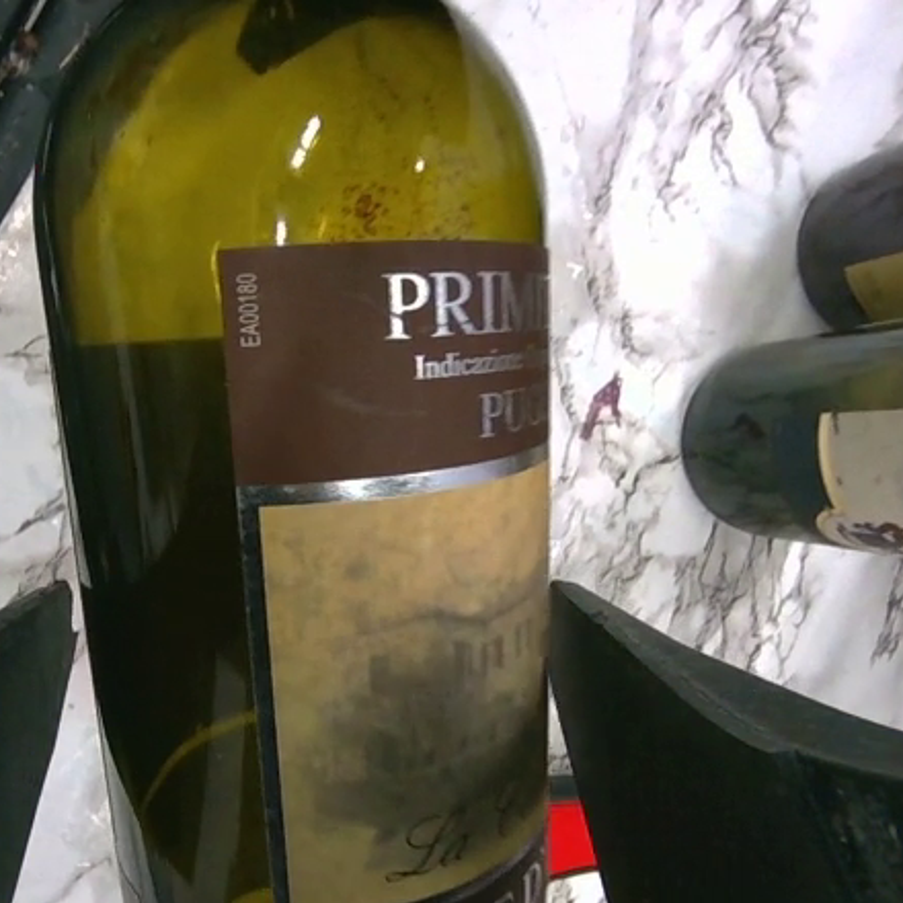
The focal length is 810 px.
gripper advance to level with the wine bottle seen at (834,440)	0.084 m.
the brown PRIMITIVO label seen at (378,358) sideways distance from gripper	0.011 m to the right.
the wine bottle seen at (834,440) lateral offset	0.154 m to the right.
distance from camera to the brown PRIMITIVO label seen at (378,358)	0.091 m.
